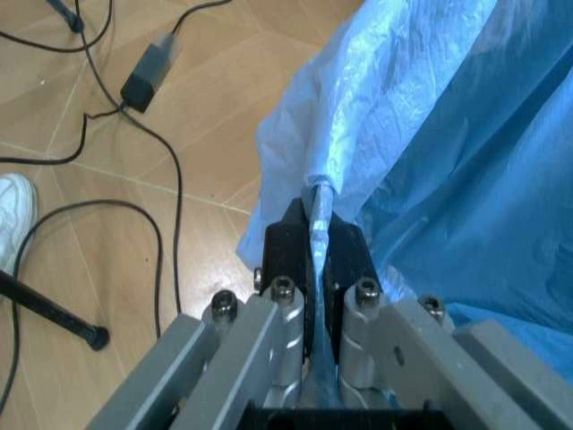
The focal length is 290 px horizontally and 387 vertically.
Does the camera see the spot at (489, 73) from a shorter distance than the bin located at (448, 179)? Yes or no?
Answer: Yes
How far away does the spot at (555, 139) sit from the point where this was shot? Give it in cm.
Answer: Around 18.1 centimetres
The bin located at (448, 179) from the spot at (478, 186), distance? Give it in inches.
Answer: Around 0.8 inches
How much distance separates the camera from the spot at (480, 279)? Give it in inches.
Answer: Around 9.3 inches
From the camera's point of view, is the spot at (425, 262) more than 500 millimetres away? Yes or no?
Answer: No
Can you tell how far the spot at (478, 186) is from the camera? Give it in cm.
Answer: Around 21.8 centimetres
